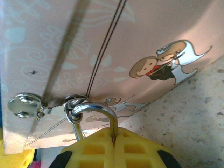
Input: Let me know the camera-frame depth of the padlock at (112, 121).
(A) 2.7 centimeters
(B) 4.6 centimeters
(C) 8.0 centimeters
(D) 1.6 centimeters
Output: (C)
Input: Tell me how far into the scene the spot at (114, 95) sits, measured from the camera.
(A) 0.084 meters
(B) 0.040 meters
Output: (A)
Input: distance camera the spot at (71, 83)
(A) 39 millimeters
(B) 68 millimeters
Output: (B)
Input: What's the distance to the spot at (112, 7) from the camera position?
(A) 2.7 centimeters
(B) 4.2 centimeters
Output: (B)
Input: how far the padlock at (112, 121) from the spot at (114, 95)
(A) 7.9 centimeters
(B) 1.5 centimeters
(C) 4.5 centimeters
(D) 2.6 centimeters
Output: (B)
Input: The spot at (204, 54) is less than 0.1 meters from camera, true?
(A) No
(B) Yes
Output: (B)
